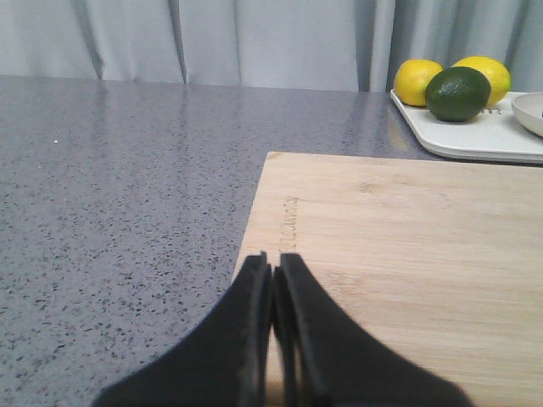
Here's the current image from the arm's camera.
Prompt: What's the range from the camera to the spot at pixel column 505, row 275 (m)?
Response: Roughly 0.218 m

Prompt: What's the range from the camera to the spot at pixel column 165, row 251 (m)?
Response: Roughly 0.255 m

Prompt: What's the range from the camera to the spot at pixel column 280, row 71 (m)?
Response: Roughly 0.656 m

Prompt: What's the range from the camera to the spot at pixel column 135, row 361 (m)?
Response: Roughly 0.181 m

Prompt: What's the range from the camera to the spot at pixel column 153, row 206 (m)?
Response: Roughly 0.306 m

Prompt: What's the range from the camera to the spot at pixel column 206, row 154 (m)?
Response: Roughly 0.402 m

